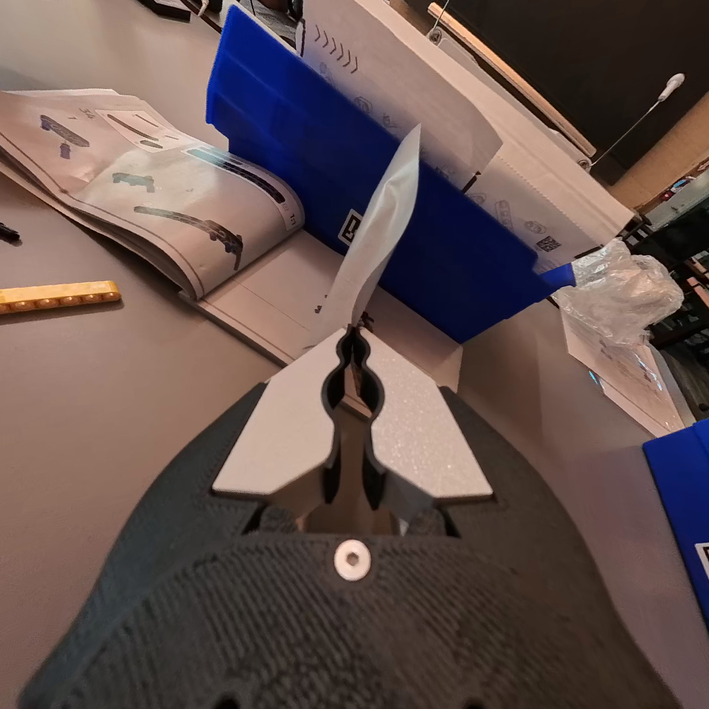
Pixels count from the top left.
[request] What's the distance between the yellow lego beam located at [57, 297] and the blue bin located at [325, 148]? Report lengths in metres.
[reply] 0.183 meters
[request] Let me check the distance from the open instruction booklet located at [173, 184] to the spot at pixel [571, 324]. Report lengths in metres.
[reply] 0.527 meters
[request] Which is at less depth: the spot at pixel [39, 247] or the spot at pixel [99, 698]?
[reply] The spot at pixel [99, 698]
